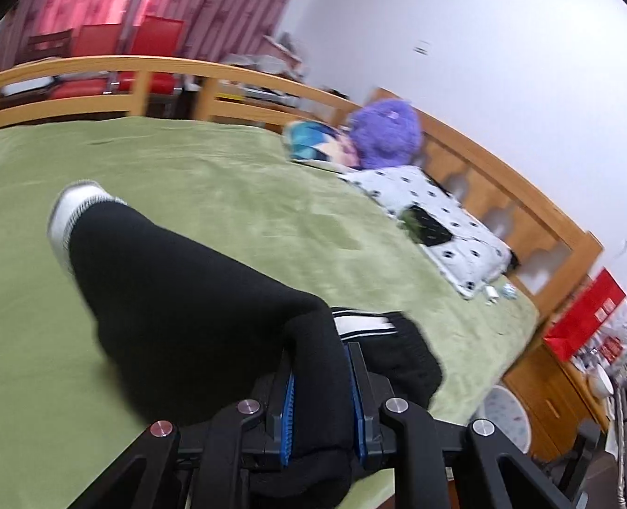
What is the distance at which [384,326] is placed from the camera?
43.4cm

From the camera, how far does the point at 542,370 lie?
24.12 inches

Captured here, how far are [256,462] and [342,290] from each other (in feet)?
1.647

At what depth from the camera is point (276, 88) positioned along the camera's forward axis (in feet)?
3.429

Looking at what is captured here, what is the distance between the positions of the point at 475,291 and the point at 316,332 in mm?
814

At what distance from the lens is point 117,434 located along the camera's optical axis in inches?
8.40

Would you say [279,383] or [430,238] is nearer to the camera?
[279,383]

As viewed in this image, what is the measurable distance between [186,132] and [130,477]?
3.356 ft

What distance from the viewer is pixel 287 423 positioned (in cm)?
7.1

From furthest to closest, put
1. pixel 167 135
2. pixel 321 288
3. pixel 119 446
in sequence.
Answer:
pixel 167 135 → pixel 321 288 → pixel 119 446

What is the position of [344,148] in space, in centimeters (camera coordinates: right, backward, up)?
(12.6, -112.6, 43.9)

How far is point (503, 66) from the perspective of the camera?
0.886 meters

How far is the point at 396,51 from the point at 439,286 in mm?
1393

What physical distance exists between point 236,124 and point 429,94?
36.83 inches

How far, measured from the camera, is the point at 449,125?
113.2 cm

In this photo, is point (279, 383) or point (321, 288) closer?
point (279, 383)

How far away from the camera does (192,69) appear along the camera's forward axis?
81.0 centimetres

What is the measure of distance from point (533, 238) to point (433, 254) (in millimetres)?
491

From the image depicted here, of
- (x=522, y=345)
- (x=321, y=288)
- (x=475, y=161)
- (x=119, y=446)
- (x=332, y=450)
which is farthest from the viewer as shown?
(x=475, y=161)

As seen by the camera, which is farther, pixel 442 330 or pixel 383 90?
pixel 383 90

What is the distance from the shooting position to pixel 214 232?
552 millimetres

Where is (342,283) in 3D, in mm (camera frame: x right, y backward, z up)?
(59, -574, -58)

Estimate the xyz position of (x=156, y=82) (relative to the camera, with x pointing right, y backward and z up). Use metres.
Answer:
(-0.948, -1.321, 1.066)
